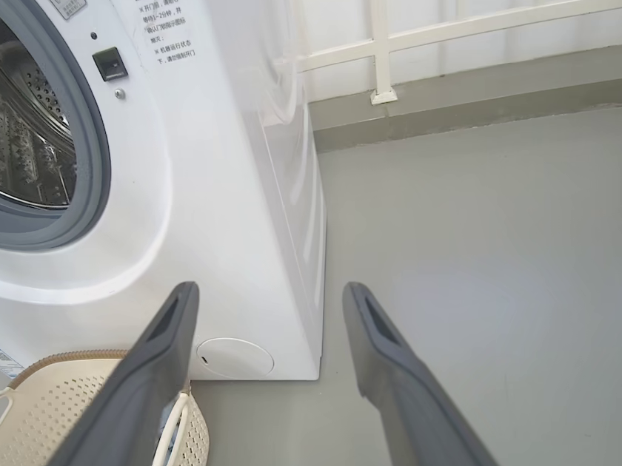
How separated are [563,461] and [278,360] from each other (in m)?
0.309

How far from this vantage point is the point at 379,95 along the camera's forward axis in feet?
3.308

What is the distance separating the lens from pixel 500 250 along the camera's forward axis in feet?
2.034

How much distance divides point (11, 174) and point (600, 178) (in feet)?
3.196

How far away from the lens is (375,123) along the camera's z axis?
94.9cm

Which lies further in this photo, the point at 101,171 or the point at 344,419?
the point at 344,419

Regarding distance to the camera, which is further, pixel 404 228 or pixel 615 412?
pixel 404 228

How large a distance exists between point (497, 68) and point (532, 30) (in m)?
0.108

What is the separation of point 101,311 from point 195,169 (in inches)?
10.00

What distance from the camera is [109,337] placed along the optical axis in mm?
446

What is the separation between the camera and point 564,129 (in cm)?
85.0

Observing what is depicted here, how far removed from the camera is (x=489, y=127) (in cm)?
91.9

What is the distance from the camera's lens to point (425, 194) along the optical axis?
2.522ft

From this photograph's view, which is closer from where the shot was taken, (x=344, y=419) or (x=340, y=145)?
(x=344, y=419)

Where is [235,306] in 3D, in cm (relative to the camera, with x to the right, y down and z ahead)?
(-8.4, 8.2, 39.2)

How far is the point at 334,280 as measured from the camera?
635 millimetres

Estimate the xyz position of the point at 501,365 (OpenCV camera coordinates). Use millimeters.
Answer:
(232, 163, 476)

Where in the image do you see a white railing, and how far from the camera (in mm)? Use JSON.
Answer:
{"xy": [451, 32], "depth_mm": 909}
